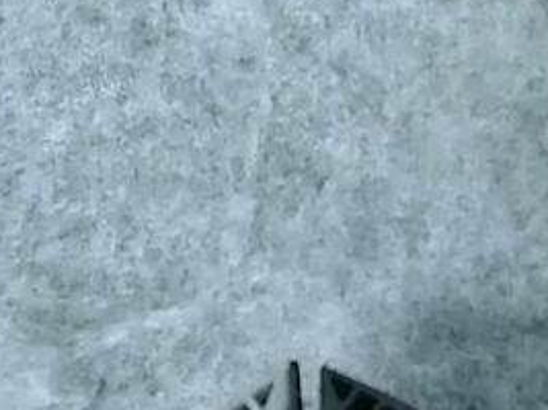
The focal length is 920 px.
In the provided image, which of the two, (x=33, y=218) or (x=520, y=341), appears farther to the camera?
(x=33, y=218)

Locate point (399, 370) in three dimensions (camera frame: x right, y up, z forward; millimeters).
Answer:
(19, -26, 142)

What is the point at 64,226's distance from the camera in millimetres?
171

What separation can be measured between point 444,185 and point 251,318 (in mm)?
39

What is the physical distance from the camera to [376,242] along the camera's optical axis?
0.148 meters

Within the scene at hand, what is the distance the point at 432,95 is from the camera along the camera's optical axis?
0.150 meters

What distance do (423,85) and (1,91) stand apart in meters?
0.081

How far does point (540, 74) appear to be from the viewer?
0.144 metres

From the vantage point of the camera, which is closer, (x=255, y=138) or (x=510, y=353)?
(x=510, y=353)

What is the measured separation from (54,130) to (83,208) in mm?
16

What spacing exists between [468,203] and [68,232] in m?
0.072

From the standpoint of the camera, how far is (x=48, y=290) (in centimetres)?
16.9

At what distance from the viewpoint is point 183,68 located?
0.169 meters

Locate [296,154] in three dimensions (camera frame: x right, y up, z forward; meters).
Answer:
(0.004, 0.008, 0.157)

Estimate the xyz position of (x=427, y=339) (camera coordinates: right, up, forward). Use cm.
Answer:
(2.4, -2.1, 14.1)

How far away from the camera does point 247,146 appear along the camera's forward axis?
161 millimetres

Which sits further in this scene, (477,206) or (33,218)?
(33,218)

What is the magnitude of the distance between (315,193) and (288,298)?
0.018 metres

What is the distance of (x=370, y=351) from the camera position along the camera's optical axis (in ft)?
0.473

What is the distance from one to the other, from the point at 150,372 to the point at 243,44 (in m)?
0.059

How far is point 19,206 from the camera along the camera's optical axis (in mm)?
175
